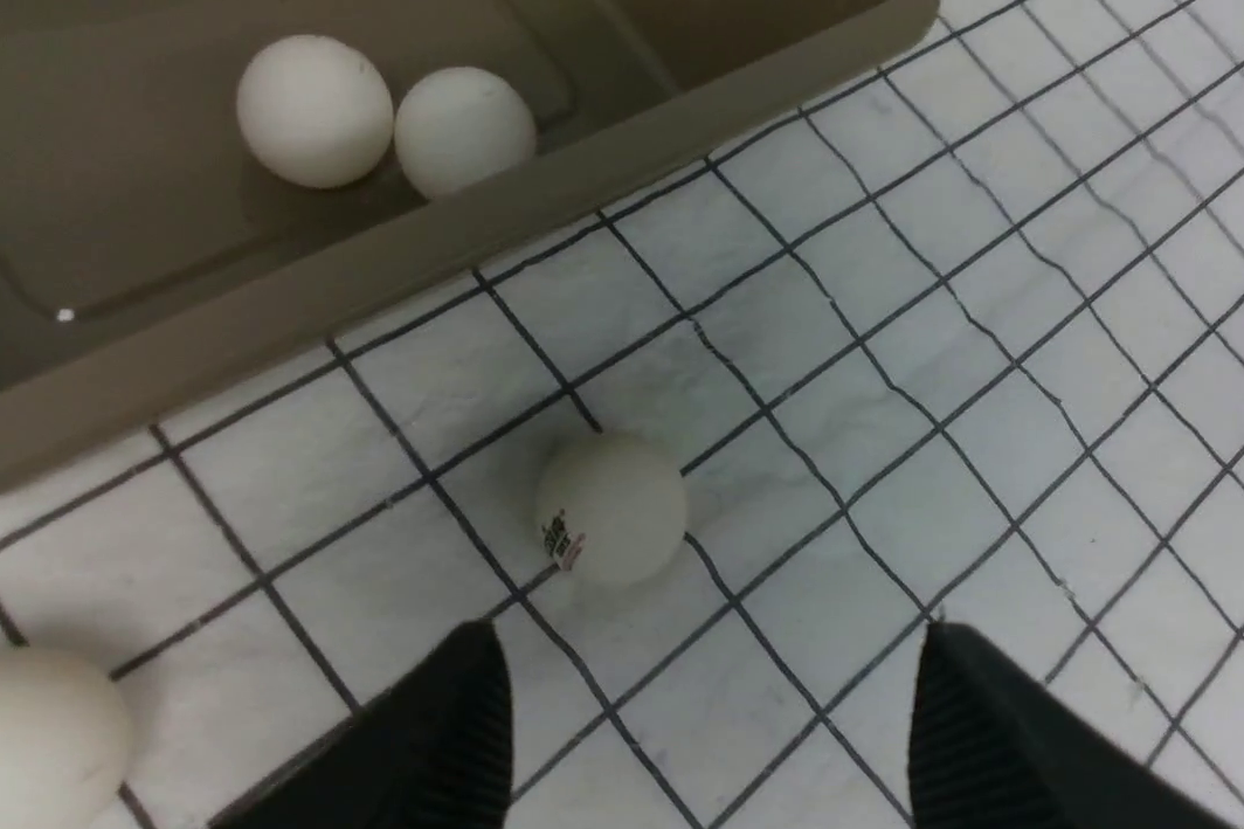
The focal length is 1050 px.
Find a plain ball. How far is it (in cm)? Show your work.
Pixel: (312, 91)
Edge pixels: (282, 176), (348, 45)
Size in the image = sqrt((348 - 282)^2 + (176 - 45)^2) = 147 px
Actual size: about 4.1 cm
Depth = focal length * actual size / size in the image = 1050 * 4.1 / 147 = 29.3 cm
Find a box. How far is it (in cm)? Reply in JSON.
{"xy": [152, 270], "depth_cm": 28.6}
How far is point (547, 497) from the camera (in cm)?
28.0
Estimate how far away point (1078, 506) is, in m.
0.39
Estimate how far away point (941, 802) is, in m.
0.11
